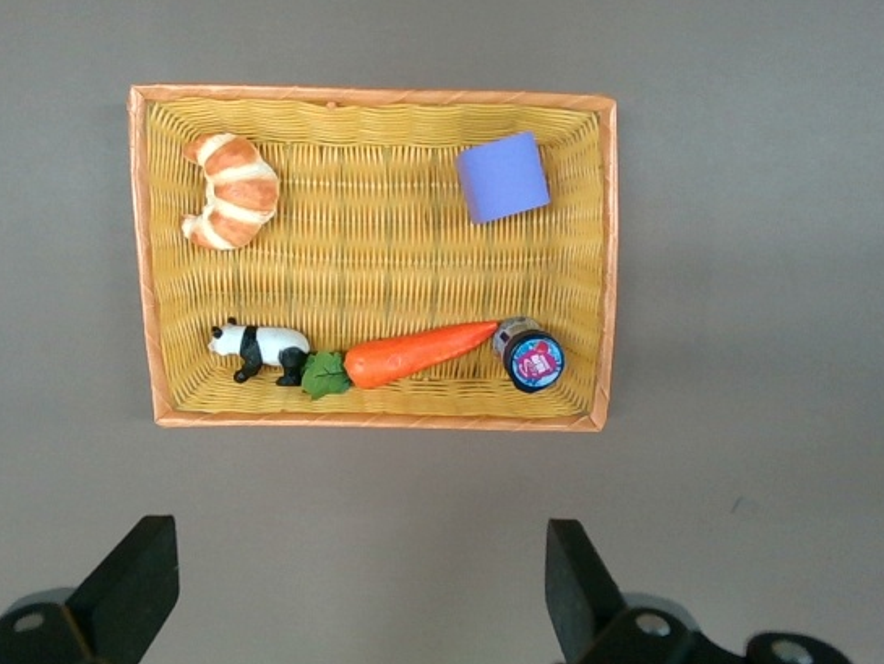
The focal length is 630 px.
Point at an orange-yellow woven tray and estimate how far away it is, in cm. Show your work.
Pixel: (365, 247)
Endpoints: (138, 255), (615, 260)
Size in the image = sqrt((615 - 138)^2 + (260 - 255)^2) = 477 px
True size: about 39.7 cm
Distance from the camera = focal length * true size / size in the image = 630 * 39.7 / 477 = 52.4 cm
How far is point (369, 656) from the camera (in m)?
0.651
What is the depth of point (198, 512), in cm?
62.2
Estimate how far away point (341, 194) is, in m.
0.573
